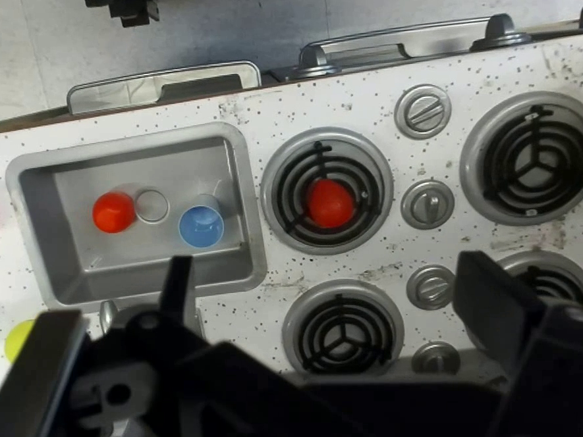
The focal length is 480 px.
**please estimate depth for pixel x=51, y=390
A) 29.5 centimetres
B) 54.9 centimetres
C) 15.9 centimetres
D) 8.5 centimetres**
D

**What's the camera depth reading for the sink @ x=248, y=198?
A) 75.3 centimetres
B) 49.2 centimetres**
B

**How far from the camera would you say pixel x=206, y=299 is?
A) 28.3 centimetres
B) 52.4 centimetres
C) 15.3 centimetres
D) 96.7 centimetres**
B

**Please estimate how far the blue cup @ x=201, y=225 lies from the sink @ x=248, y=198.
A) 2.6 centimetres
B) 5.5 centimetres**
B

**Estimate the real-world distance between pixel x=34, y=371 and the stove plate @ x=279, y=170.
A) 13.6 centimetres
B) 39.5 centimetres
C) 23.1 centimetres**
B

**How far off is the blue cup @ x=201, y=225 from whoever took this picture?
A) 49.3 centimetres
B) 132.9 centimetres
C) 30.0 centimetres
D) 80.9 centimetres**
A

